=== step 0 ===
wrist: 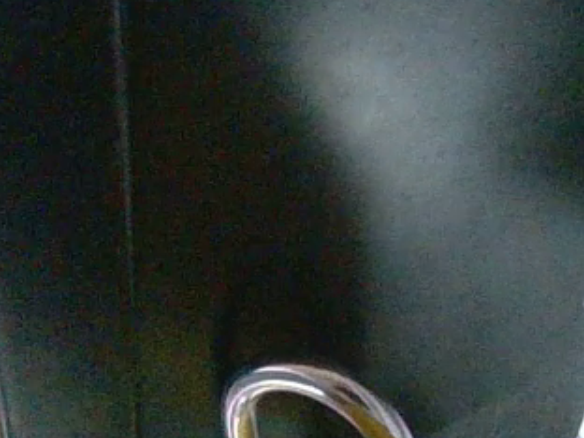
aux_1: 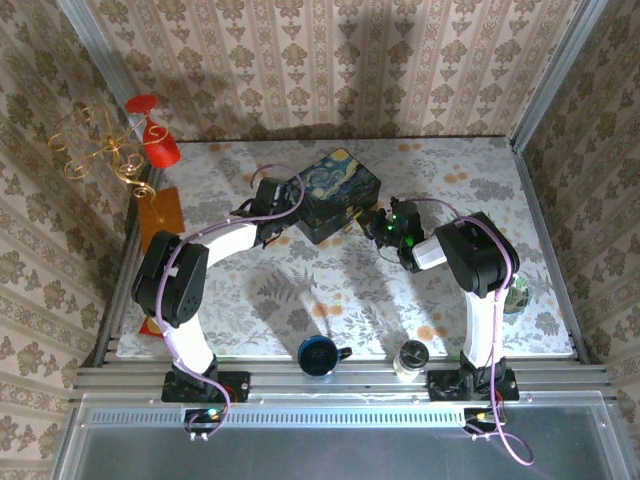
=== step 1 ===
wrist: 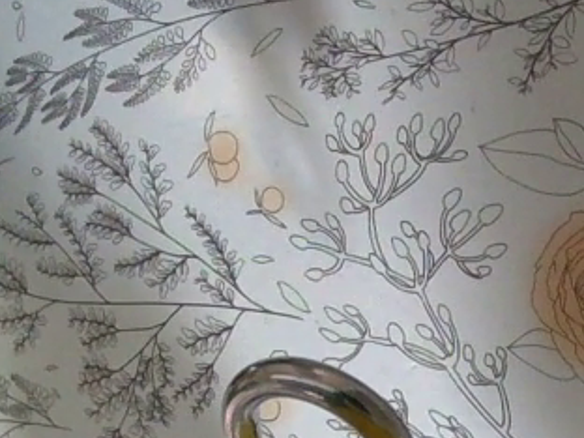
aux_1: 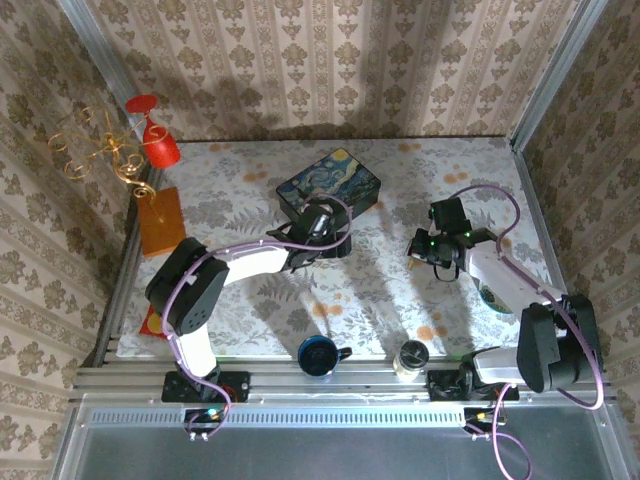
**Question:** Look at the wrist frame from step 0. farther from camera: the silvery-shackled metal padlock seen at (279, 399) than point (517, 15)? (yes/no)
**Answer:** Yes

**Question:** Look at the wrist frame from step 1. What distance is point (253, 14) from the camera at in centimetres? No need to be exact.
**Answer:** 19

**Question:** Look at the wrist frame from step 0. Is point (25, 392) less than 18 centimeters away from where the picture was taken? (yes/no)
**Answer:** Yes

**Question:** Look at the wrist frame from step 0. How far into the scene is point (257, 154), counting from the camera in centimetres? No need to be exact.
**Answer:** 8

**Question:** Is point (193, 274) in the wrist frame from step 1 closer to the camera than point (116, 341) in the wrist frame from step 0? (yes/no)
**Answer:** No

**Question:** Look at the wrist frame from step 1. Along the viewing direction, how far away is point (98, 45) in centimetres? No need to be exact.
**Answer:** 22

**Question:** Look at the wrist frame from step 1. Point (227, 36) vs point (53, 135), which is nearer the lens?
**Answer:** point (227, 36)

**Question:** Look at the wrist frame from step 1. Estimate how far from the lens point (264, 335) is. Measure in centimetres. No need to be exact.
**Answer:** 20

